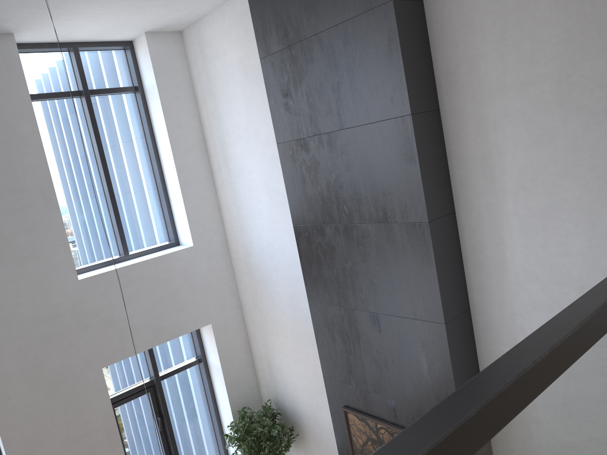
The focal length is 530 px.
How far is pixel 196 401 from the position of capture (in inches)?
258

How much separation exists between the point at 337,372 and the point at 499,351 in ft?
5.05

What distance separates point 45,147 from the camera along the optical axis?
5.49 metres

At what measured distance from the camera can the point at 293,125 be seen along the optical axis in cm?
440

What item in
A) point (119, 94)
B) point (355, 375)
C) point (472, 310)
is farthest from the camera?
point (119, 94)

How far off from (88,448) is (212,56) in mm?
4235

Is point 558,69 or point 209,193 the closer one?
point 558,69

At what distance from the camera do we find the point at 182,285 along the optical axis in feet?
19.5

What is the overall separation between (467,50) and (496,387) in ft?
10.4

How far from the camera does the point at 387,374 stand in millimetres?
4258

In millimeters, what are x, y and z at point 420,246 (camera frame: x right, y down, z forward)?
(820, 135, 3682)

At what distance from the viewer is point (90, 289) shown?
5318 mm

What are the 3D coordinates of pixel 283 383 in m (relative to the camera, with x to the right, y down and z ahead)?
(-0.24, 1.82, 6.15)

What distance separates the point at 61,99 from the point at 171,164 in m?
1.31

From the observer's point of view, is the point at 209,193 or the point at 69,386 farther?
the point at 209,193

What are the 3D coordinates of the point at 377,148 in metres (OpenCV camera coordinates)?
(0.53, -0.57, 3.77)

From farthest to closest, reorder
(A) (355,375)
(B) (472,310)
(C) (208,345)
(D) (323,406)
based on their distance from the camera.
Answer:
1. (C) (208,345)
2. (D) (323,406)
3. (A) (355,375)
4. (B) (472,310)

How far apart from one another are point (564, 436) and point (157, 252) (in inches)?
222

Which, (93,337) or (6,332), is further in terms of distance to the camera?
(93,337)

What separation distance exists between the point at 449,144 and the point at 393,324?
1427mm

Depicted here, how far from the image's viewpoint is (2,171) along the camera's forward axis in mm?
4825

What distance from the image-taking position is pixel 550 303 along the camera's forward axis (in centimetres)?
339

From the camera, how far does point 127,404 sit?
6014 mm
